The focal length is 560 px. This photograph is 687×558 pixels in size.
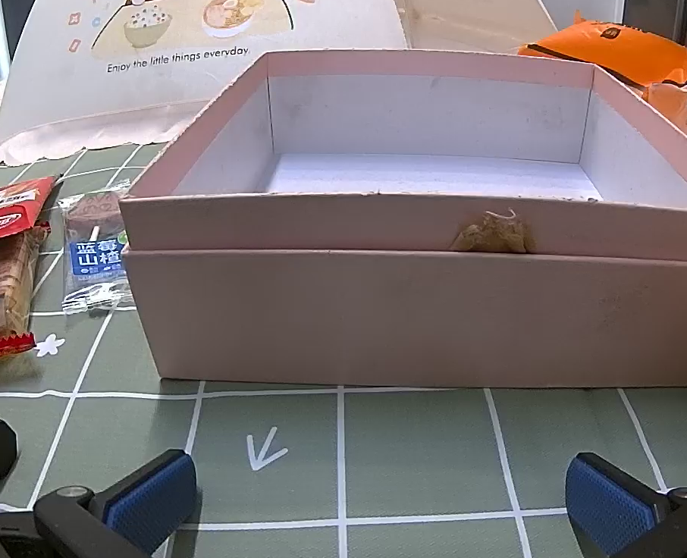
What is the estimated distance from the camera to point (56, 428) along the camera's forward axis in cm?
17.0

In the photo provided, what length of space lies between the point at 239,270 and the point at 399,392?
6.4cm

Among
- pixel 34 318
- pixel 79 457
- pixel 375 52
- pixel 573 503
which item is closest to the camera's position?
pixel 573 503

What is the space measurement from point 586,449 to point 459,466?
4.0 cm

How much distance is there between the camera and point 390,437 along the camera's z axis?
0.16 meters

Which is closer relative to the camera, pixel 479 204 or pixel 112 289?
pixel 479 204

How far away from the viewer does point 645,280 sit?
14.7 centimetres

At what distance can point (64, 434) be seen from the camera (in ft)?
0.55

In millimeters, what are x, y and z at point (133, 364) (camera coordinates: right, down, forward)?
(-77, 30, 196)

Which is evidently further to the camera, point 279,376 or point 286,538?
point 279,376

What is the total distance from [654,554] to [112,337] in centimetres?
19.8

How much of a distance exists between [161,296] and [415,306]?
77 millimetres

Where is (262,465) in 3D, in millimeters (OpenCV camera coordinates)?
(-24, 54, 157)

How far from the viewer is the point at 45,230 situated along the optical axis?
0.873ft

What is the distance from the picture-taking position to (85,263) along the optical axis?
0.792 feet

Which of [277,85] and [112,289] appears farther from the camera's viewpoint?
[277,85]

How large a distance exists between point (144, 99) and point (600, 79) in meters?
0.32

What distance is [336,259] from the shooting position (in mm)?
156

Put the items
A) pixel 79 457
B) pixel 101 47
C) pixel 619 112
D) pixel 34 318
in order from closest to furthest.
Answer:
pixel 79 457 → pixel 34 318 → pixel 619 112 → pixel 101 47

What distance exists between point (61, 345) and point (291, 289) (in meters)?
0.11

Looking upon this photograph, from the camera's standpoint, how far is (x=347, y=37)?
1.282 feet

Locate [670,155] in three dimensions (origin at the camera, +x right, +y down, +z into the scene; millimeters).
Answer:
(135, -54, 204)

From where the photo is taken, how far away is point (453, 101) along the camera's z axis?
1.038 feet
